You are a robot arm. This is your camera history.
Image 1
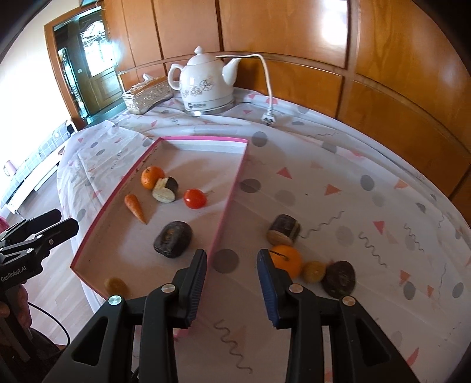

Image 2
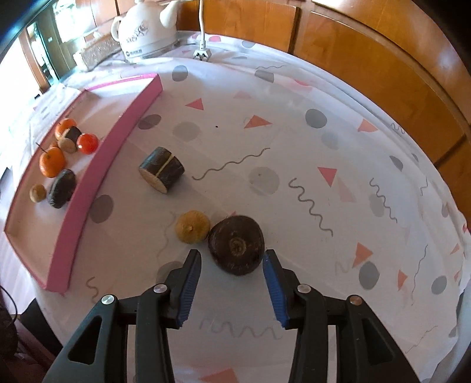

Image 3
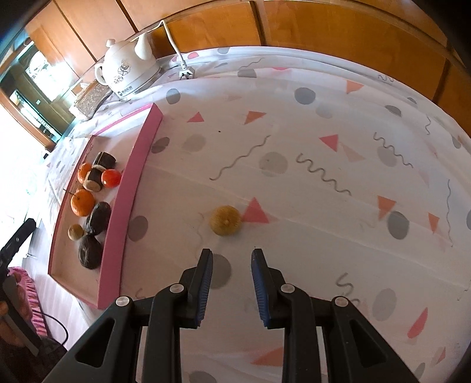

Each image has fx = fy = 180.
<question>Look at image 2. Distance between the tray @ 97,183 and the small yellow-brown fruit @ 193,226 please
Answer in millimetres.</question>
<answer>around 120 mm</answer>
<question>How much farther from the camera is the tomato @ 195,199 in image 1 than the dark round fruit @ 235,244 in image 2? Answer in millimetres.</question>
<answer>105 mm</answer>
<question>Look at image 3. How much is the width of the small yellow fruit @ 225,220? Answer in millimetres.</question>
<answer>around 27 mm</answer>
